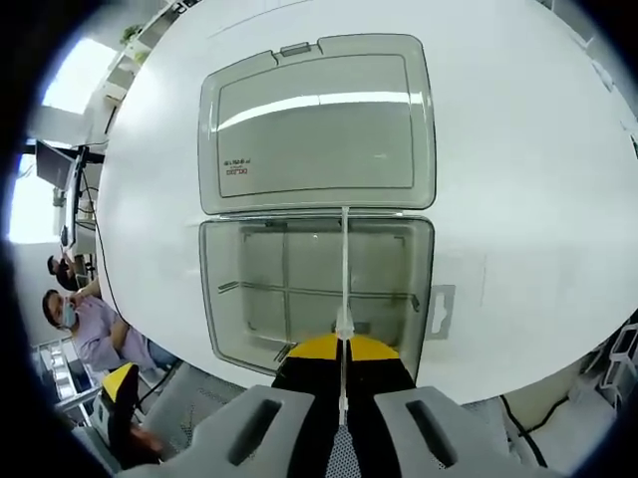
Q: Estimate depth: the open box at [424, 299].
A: 11.6 centimeters
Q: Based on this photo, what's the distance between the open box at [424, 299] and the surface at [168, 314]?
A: 31.1 centimeters
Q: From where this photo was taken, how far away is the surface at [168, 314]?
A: 21.3 centimeters
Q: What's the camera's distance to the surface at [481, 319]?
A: 14.5 centimeters
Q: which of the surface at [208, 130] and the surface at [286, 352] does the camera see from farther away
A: The surface at [286, 352]
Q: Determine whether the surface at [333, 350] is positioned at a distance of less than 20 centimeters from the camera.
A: Yes
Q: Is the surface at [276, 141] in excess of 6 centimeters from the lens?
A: Yes
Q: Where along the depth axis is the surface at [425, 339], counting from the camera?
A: 11.2 centimeters
